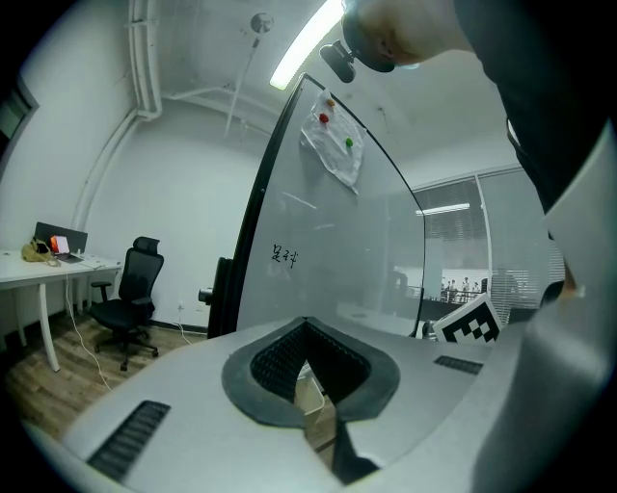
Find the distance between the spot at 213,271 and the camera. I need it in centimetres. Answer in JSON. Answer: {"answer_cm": 176.1}
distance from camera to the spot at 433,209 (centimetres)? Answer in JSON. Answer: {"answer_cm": 144.9}
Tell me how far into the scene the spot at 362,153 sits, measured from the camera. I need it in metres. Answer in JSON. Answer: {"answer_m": 0.405}
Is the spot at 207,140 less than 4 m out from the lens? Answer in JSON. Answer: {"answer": true}
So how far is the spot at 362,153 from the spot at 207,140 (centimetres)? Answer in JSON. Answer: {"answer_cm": 247.1}
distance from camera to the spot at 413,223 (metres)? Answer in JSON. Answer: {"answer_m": 0.718}
